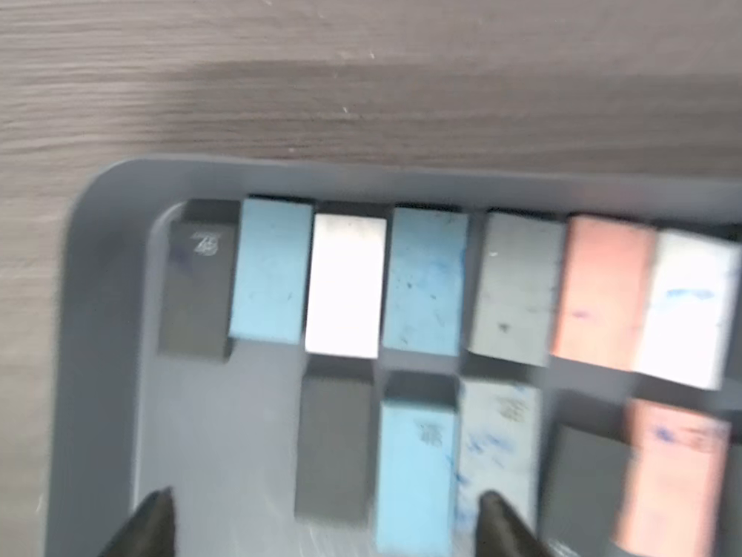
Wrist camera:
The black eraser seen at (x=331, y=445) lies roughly 77 millimeters from the fingertips.
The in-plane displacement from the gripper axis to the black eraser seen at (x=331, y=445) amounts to 3 millimeters left and 49 millimeters down.
